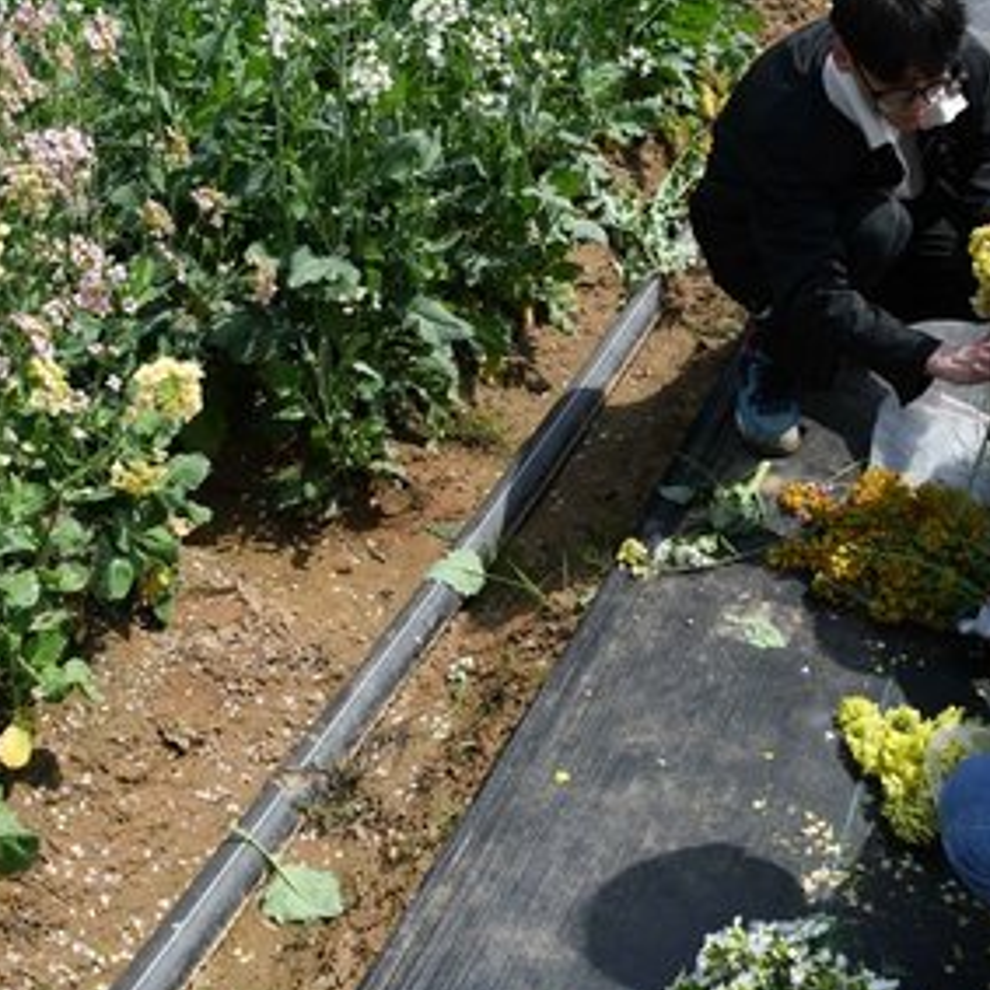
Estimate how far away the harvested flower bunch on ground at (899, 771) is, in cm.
324.4
